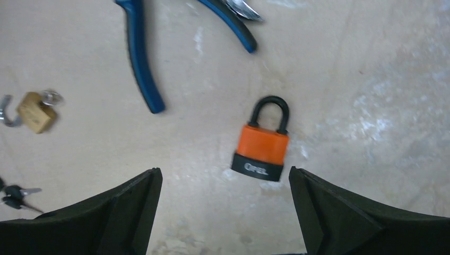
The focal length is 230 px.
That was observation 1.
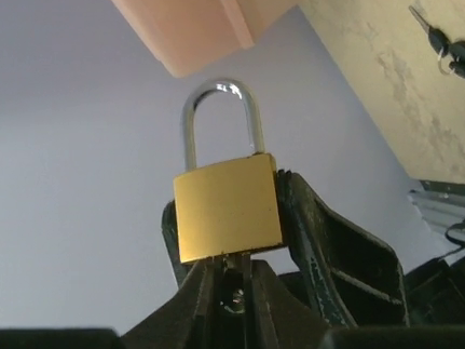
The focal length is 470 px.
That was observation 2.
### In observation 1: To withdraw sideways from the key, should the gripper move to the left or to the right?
Right.

